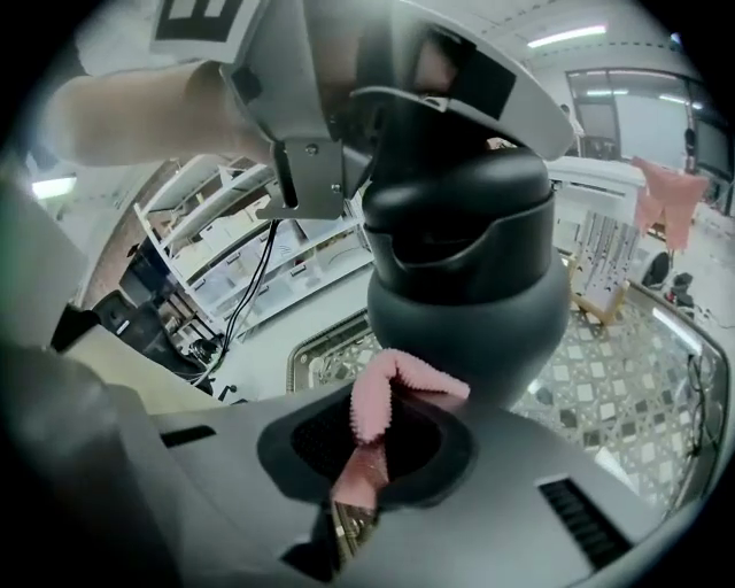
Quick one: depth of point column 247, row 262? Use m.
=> That's 1.412 metres.
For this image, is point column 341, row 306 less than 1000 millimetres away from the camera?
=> No
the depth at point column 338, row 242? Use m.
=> About 2.250 metres.
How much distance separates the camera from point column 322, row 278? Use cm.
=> I'd say 176.3 centimetres.
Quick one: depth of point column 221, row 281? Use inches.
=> Maybe 54.9 inches.
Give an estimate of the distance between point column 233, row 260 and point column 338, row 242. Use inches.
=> They're about 50.7 inches apart.
